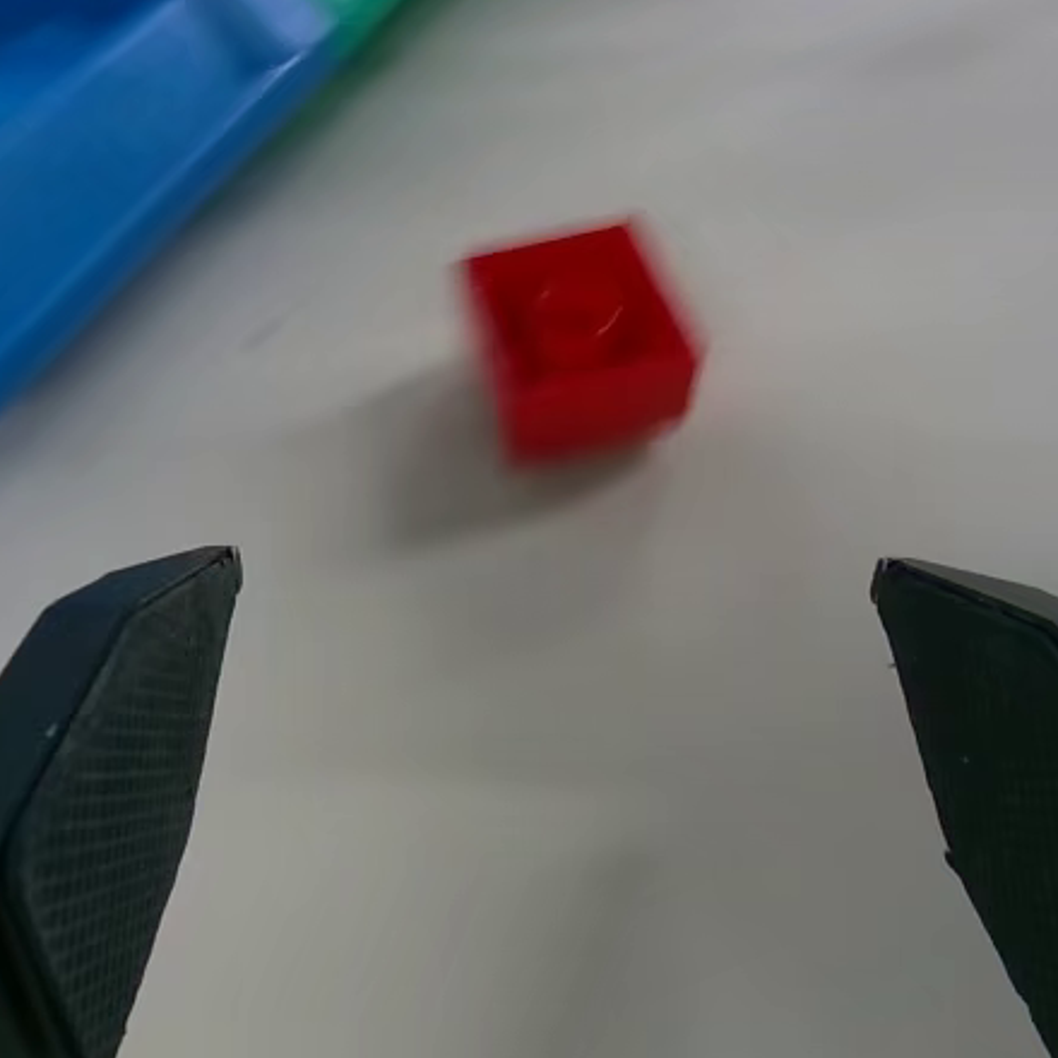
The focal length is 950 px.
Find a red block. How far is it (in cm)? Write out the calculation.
Position in the image: (592, 359)
Endpoints: (564, 236), (609, 447)
Size in the image = sqrt((609 - 564)**2 + (447 - 236)**2) = 216 px
True size ~ 3.8 cm
Depth = focal length * true size / size in the image = 950 * 3.8 / 216 = 16.7 cm
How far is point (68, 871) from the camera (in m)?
0.06
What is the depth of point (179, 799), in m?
0.08
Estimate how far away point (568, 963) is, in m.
0.11
